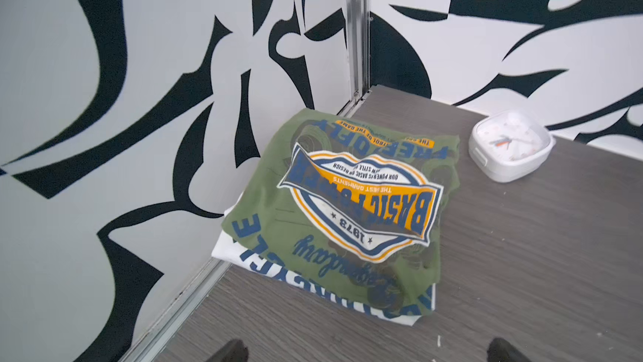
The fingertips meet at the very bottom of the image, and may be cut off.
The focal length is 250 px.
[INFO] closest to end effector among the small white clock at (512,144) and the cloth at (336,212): The cloth.
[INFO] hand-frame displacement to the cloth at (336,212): Left by 0.8 inches, then down by 1.3 inches, then forward by 7.3 inches.
